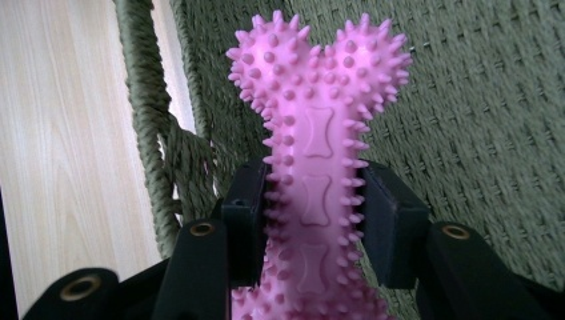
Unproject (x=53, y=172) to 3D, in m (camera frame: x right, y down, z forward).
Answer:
(-0.203, 0.012, 0.256)

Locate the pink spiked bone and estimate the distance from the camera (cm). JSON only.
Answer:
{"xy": [319, 126], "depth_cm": 8.0}

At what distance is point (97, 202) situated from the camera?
24.3 centimetres

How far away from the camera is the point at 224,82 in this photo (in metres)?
0.20

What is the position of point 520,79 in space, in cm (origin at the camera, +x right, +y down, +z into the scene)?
(14.7, -5.0, 17.8)

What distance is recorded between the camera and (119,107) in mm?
247

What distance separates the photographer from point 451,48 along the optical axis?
0.19 meters

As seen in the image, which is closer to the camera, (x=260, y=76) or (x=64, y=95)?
(x=260, y=76)

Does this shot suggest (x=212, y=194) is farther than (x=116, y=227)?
No

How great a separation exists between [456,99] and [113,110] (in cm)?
26.4

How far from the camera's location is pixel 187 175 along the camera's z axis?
0.11m

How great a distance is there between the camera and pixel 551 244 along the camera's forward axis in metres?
0.17

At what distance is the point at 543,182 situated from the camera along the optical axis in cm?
17.1

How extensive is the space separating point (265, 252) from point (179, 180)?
4.6 cm

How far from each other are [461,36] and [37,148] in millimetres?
355

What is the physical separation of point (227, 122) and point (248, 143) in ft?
0.10

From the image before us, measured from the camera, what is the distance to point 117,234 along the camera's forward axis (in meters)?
0.24

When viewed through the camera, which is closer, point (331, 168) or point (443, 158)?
point (331, 168)
